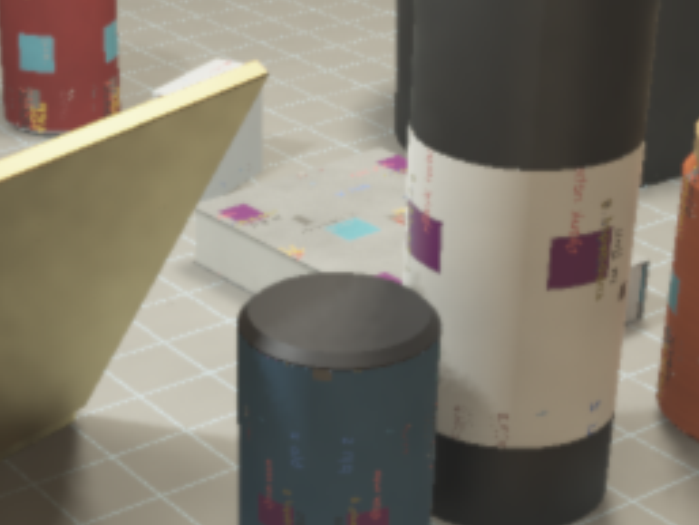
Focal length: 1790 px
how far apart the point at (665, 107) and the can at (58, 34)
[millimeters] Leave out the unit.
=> 358
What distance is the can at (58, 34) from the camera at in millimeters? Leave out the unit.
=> 1082
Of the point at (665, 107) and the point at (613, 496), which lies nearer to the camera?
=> point at (613, 496)
